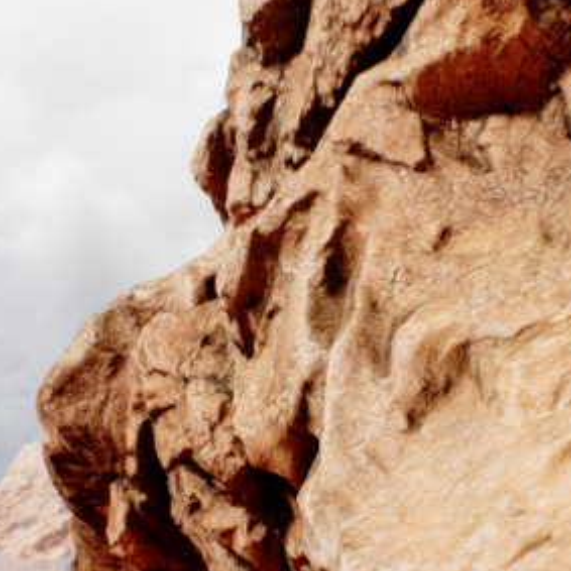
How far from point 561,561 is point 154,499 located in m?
13.3

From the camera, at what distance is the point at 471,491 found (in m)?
7.41

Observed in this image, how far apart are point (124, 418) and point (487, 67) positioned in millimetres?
19891

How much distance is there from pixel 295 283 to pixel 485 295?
390 cm

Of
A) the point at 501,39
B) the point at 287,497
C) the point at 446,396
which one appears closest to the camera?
the point at 446,396

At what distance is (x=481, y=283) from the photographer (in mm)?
10554

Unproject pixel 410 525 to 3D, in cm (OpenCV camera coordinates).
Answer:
(152, 293, 747)

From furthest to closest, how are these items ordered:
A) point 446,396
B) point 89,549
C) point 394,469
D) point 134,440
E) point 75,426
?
point 89,549, point 75,426, point 134,440, point 446,396, point 394,469

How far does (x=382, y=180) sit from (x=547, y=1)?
607 centimetres

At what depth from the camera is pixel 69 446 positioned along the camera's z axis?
28.8 m

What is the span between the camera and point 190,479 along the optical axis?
14569 mm

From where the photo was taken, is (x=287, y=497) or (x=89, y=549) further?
(x=89, y=549)

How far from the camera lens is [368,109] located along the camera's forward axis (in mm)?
14521

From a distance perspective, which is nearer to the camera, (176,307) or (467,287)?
(467,287)

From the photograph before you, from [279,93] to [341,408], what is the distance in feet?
38.8

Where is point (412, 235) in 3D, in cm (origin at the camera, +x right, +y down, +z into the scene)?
(241, -88, 1232)

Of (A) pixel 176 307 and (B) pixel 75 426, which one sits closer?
(A) pixel 176 307

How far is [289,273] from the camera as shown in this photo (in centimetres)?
1282

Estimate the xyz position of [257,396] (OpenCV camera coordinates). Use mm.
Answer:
(-549, 2246, 12621)

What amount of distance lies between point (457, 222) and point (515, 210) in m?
1.17

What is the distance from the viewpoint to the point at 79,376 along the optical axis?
29.1m

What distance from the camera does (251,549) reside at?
13.4 metres

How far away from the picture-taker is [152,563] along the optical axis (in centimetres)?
1695
